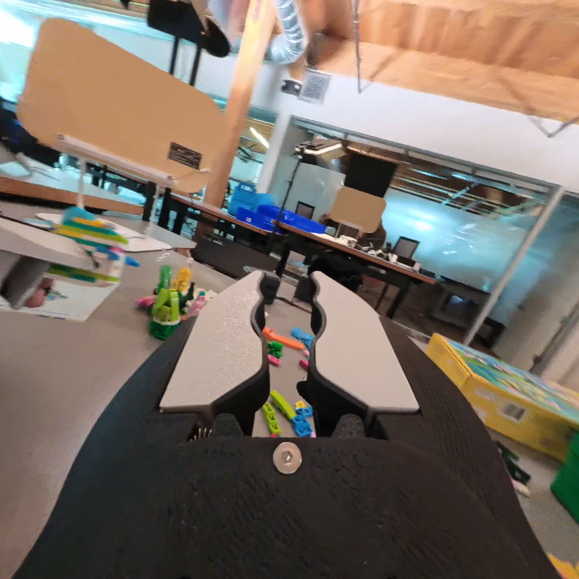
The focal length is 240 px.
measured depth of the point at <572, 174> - 9.6 ft
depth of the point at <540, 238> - 10.9 ft
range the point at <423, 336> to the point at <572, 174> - 8.6 ft
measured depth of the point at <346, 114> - 11.7 ft
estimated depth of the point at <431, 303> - 12.2 ft
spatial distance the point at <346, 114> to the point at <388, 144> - 2.5 ft
